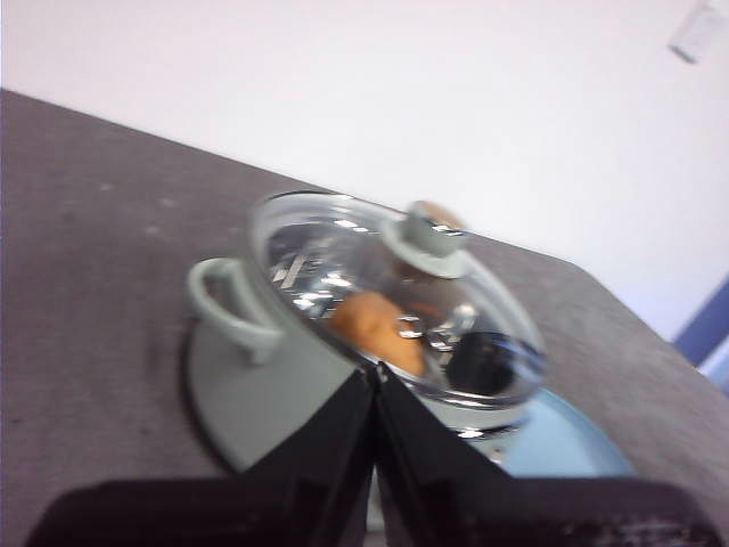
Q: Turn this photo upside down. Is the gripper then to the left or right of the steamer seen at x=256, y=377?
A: Left.
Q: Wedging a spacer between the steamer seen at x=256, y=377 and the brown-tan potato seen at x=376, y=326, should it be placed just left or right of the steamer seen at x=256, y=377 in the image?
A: Right.
